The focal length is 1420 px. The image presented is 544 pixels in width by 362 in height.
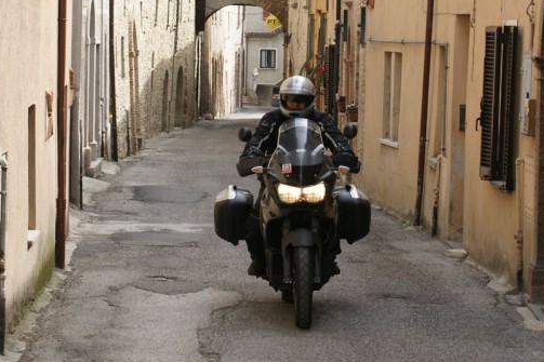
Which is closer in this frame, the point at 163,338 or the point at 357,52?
the point at 163,338

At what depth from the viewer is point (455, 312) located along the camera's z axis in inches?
449

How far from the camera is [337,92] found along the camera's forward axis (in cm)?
2717

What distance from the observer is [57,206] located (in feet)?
43.4

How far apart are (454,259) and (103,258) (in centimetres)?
366

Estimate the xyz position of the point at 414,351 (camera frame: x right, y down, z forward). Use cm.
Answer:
(99, 118, 986)

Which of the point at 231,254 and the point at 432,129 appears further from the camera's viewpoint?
the point at 432,129

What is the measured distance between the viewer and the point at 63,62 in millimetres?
13224

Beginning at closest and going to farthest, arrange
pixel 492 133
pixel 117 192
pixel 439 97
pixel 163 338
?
pixel 163 338 < pixel 492 133 < pixel 439 97 < pixel 117 192

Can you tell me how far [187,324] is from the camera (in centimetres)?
1072

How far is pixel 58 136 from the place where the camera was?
13306mm

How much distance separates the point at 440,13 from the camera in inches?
679

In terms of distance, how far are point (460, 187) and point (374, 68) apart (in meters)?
6.36

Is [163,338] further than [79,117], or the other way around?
[79,117]

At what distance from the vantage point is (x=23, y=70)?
35.1ft

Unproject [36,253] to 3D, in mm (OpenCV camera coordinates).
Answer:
(-1904, 584, 11560)

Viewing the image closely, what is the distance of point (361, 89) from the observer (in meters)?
23.3

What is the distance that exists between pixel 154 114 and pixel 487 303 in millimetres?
26343

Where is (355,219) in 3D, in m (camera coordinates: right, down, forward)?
(0.66, 0.31, 11.25)

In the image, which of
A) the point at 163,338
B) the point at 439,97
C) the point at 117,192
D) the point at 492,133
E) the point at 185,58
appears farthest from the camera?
the point at 185,58

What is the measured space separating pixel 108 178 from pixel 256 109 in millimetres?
49137

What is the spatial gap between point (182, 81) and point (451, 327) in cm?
3569

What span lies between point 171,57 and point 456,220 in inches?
1009
